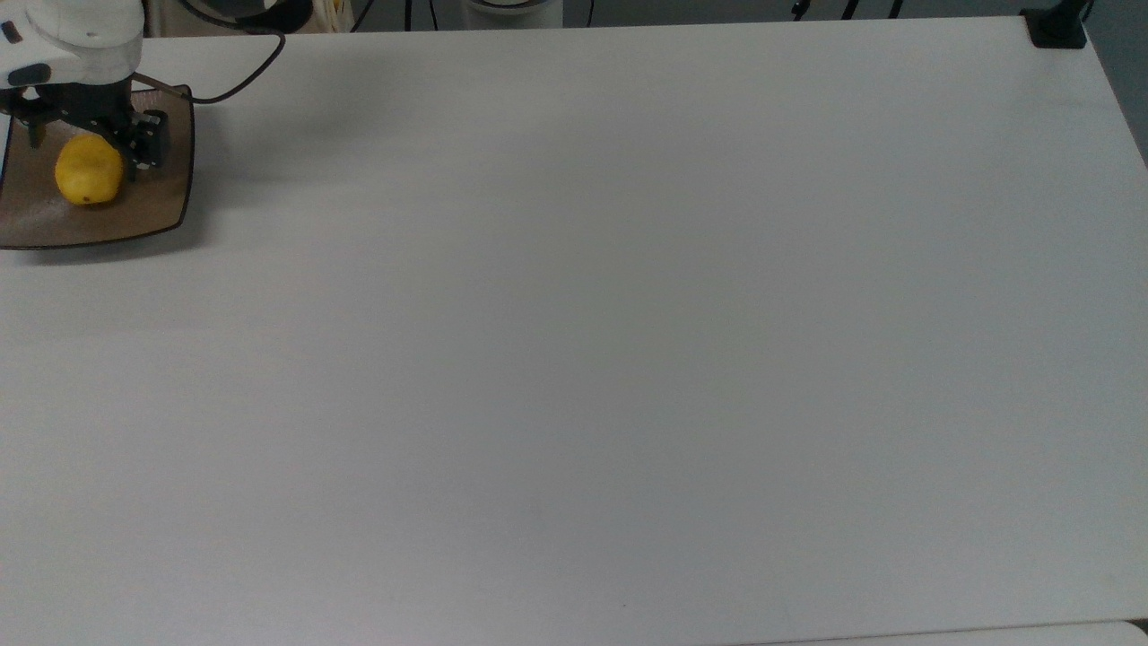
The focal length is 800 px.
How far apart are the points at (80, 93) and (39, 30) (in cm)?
7.0
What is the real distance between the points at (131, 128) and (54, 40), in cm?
16.3
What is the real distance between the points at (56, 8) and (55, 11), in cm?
0.4
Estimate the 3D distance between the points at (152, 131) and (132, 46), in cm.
11.0
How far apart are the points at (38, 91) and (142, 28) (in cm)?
14.8
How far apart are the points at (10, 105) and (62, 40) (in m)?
0.17
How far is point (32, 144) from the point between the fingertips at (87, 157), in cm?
4.8
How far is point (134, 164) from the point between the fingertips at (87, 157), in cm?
5.8
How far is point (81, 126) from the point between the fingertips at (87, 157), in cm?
6.6
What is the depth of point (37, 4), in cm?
63.2
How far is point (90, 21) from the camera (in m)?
0.64
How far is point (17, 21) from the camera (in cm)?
65.2
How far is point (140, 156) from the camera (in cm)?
82.0
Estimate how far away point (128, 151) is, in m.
0.81
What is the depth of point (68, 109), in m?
0.73
